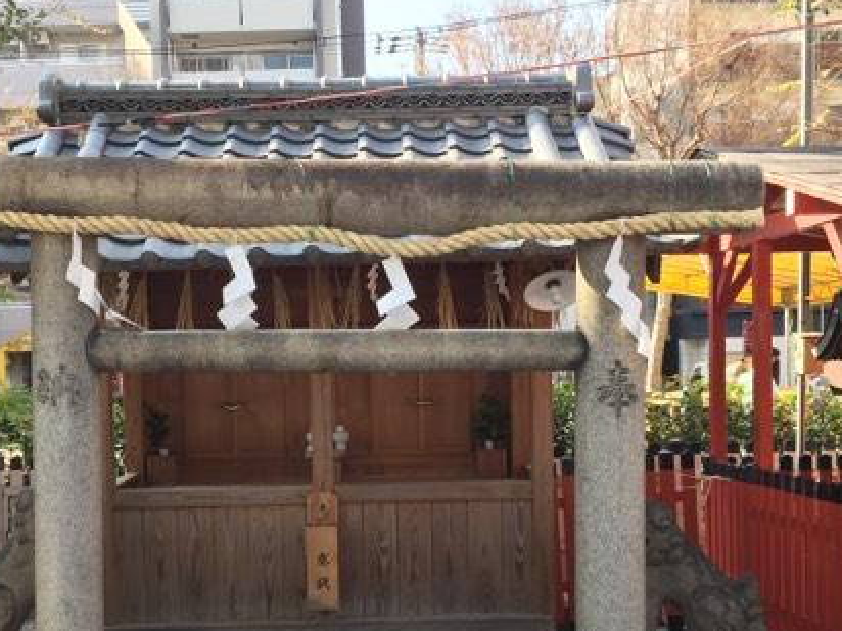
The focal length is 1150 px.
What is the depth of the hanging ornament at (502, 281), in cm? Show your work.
Opposite edges: (497, 261), (508, 301)
Actual size ≈ 27.6 cm
Size in pixels = √((508 − 497)² + (301 − 261)²) = 41 px
Depth = focal length × actual size ÷ size in pixels = 1150 × 27.6 ÷ 41 = 774.1 cm
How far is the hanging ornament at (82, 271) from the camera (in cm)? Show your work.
Opposite edges: (71, 239), (102, 314)
Actual size ≈ 33.5 cm
Size in pixels = √((102 − 71)² + (314 − 239)²) = 81 px
Depth = focal length × actual size ÷ size in pixels = 1150 × 33.5 ÷ 81 = 475.6 cm
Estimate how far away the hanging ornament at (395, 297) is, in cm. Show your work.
Opposite edges: (397, 257), (397, 330)
Actual size ≈ 30.8 cm
Size in pixels = 330 − 257 = 73 px
Depth = focal length × actual size ÷ size in pixels = 1150 × 30.8 ÷ 73 = 485.2 cm
